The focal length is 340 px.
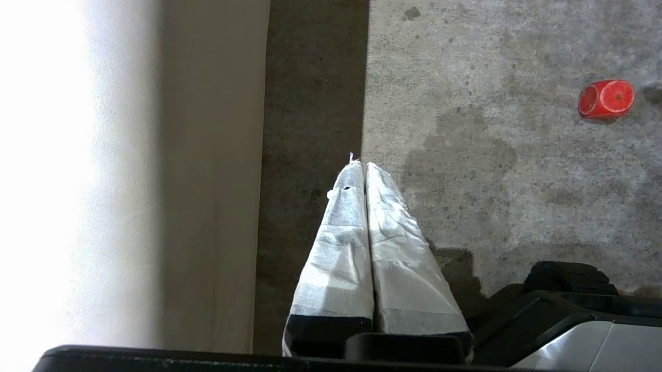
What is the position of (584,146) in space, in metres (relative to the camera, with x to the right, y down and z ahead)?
(0.413, -0.075, 0.544)

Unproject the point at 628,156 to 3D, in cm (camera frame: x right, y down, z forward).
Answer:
(48.3, -5.9, 54.3)

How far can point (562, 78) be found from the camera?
1.765 ft

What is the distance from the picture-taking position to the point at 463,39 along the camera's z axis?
54.0cm

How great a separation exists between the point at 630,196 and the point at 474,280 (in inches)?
11.28

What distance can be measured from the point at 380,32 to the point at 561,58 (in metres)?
0.29

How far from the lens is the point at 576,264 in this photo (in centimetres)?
52.1

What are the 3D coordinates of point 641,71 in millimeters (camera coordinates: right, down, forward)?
(494, -195, 533)

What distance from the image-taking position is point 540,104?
1.778 ft

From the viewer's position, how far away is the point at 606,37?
1.744ft

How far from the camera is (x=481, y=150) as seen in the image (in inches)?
21.69

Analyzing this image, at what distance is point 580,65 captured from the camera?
53.6 cm

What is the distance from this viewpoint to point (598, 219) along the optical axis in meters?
0.55

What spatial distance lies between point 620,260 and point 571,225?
0.10m

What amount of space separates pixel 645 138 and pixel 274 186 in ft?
1.99

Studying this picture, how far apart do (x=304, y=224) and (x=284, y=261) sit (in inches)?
2.86

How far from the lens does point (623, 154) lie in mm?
543

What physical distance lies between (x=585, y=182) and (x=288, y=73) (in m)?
0.52
